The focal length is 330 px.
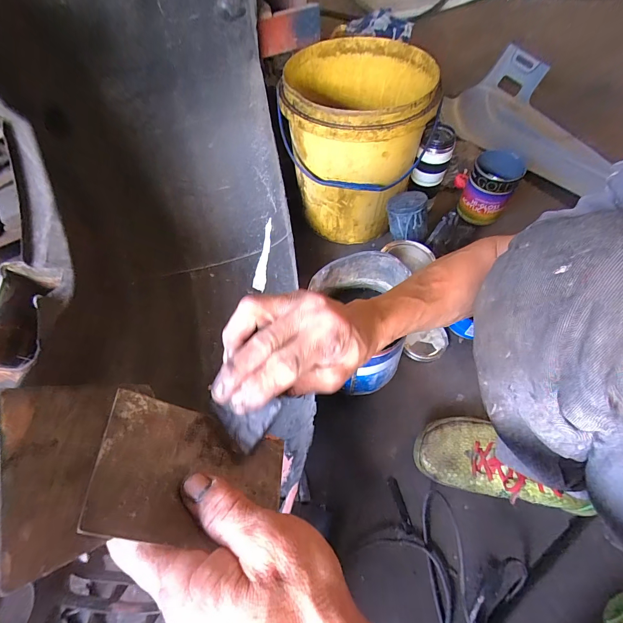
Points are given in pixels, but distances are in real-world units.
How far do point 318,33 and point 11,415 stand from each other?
0.75 m

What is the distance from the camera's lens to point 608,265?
0.18m

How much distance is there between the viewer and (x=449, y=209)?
0.83 m

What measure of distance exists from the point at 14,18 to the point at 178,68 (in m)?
0.22

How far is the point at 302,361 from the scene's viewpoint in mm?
216

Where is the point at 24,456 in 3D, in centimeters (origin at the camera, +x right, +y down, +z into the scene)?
(-15.9, 8.0, 18.4)

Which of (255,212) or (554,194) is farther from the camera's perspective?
(554,194)

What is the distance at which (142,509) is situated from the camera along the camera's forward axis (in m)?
0.17

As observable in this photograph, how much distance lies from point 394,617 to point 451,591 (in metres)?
0.09

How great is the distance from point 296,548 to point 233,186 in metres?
0.67

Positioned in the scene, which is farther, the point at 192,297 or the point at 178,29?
the point at 192,297

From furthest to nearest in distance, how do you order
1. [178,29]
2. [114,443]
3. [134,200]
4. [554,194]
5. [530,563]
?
[554,194], [134,200], [178,29], [530,563], [114,443]

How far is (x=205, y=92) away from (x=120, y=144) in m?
0.18

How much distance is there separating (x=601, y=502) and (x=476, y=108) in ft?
3.39

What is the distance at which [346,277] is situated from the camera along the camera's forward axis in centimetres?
55.4

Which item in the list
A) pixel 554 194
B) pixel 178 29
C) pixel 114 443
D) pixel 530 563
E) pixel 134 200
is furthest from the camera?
pixel 554 194

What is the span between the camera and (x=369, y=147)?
1.805 ft

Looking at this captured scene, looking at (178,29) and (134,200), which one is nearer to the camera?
(178,29)

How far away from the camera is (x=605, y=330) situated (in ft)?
0.59

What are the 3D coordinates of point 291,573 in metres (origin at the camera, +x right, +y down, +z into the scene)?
(-0.009, 0.120, 0.153)

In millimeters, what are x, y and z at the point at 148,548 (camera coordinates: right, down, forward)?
(-77, 111, 156)

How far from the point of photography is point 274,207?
0.69 meters

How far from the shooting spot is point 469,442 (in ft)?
1.67
